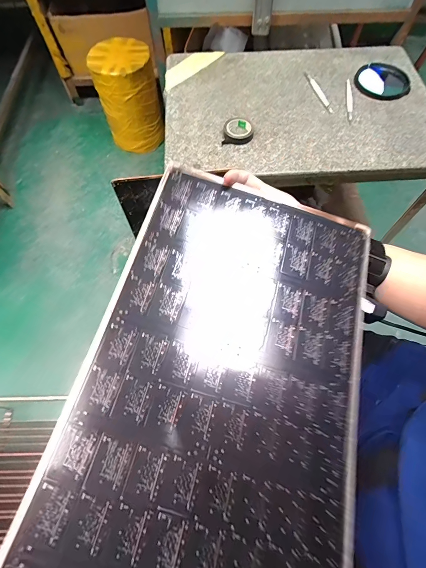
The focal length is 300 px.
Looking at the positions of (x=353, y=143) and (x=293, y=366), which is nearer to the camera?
(x=293, y=366)

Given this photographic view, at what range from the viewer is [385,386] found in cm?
39.3

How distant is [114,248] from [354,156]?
0.833 metres

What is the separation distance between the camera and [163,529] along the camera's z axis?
0.229 m

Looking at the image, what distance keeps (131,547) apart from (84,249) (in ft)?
3.320

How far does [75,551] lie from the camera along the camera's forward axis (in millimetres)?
218

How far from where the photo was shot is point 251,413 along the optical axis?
26.8 centimetres

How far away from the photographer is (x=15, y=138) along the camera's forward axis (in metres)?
1.244

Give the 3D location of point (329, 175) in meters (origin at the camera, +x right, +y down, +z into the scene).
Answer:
(0.235, -0.220, 0.592)

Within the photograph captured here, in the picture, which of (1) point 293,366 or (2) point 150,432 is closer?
(2) point 150,432

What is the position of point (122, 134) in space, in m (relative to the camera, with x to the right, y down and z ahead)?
(-0.362, -0.602, 1.193)

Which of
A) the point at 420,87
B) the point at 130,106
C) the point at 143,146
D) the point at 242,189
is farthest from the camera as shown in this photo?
the point at 143,146

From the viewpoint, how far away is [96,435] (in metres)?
0.247

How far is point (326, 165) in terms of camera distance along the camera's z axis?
0.583 m

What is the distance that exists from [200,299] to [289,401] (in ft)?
0.414

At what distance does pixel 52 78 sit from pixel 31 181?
0.597m

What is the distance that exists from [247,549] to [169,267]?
0.240 meters

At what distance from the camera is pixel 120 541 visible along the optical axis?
22.3 centimetres

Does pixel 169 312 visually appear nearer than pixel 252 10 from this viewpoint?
Yes

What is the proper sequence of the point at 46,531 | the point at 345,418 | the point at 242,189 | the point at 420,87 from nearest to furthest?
the point at 46,531 → the point at 345,418 → the point at 242,189 → the point at 420,87

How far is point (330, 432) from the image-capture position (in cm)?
27.2

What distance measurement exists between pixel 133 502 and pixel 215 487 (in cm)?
6.3

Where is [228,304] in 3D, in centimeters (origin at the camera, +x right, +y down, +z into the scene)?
(1.6, 2.0, 30.0)
